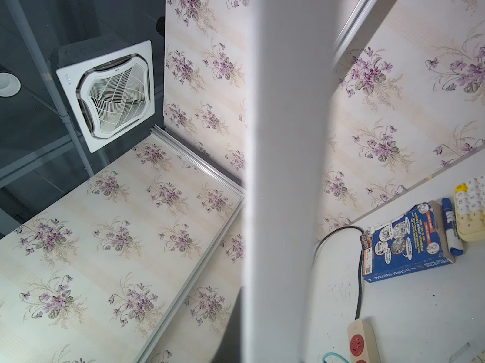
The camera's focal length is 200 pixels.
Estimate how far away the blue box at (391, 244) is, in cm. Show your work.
Real span ≈ 18.9 cm
Endpoints: (363, 252), (444, 231)
Apparent span = √((444 - 363)² + (252 - 231)²) = 84 px
Depth = focal length · real span / apparent span = 200 · 18.9 / 84 = 45.0 cm
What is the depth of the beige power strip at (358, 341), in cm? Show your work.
Real span ≈ 5.0 cm
Endpoints: (349, 342), (375, 340)
Apparent span = √((375 - 349)² + (342 - 340)²) = 26 px
Depth = focal length · real span / apparent span = 200 · 5.0 / 26 = 38.5 cm
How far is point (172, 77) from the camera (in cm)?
86.6
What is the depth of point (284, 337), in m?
0.061
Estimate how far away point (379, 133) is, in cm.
60.1
